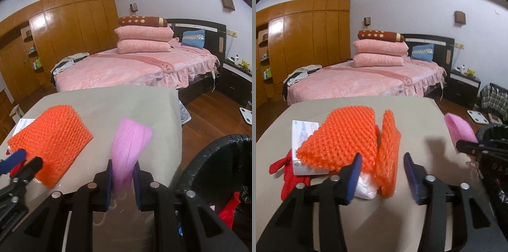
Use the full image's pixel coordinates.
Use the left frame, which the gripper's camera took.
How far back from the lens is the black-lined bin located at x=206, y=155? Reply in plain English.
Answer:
The depth is 0.14 m.
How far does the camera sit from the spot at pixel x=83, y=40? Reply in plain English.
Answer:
Roughly 2.33 m from the viewpoint.
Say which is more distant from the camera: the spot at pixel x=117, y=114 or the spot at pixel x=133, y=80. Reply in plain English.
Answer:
the spot at pixel x=133, y=80
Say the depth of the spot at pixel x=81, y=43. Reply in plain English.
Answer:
Roughly 2.37 m.
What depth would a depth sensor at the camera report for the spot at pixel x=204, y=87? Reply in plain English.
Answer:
That's 1.11 m.
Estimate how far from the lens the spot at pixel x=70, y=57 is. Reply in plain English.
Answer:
Roughly 1.45 m from the viewpoint.
